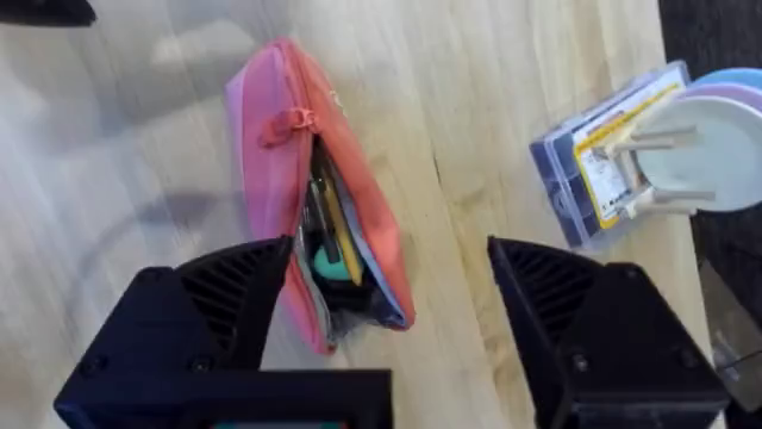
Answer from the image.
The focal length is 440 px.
The maximum extent of the bag at (316, 201) is roughly 8.7 in.
The span of the bag at (316, 201) from edge to edge is 3.9 in.
The scene depth at the bag at (316, 201) is 13.1 in.
